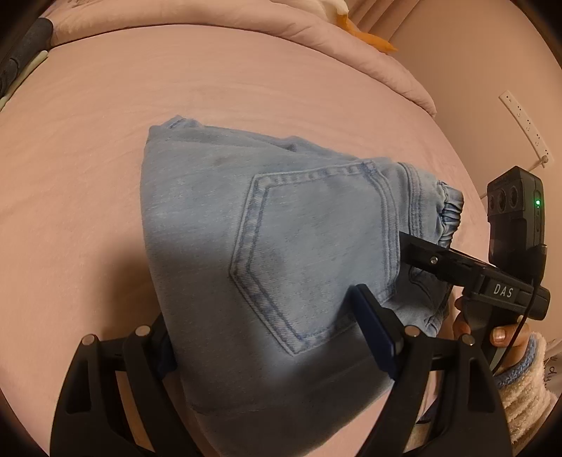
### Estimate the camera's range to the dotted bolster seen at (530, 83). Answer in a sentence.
I can't tell, because I don't see any dotted bolster.

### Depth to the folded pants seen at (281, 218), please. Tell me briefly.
About 4.3 inches.

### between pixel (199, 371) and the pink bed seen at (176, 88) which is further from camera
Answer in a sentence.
That would be the pink bed seen at (176, 88).

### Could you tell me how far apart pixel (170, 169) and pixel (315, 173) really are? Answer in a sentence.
They're about 3.2 inches apart.

